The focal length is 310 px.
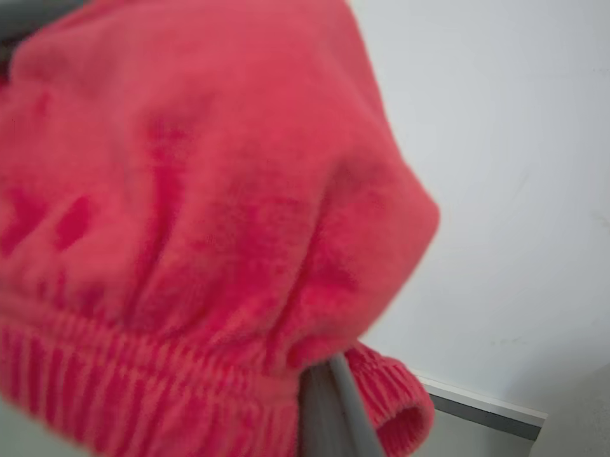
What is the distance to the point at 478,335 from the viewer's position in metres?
0.546

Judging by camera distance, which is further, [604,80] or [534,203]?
[534,203]

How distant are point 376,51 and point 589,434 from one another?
572 mm

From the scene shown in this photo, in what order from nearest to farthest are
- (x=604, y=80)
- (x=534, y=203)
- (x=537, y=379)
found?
(x=604, y=80)
(x=534, y=203)
(x=537, y=379)

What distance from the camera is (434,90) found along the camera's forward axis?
44.7 cm

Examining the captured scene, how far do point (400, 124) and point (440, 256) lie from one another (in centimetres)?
22.3

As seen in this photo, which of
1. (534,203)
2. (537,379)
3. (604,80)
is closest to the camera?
(604,80)

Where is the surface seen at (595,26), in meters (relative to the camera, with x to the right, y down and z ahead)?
(0.322, -0.225, 0.357)

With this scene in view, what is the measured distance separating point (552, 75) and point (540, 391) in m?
0.506

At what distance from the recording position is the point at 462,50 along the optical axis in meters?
0.419

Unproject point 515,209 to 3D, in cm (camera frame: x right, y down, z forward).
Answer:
(29.6, -2.7, 45.6)

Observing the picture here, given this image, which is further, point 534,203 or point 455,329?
point 455,329

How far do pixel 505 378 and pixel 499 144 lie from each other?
41.4cm

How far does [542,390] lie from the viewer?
53.0 cm

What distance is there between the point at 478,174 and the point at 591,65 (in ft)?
0.543

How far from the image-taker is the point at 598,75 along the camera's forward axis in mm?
370

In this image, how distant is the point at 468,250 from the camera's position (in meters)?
0.503

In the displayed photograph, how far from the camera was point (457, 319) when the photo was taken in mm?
552

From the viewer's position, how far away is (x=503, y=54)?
40.2 centimetres

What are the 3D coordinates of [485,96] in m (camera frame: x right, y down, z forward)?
(0.234, -0.171, 0.425)

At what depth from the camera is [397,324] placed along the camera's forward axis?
60.8cm

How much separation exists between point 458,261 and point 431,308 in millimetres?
107

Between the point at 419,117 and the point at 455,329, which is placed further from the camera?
the point at 455,329
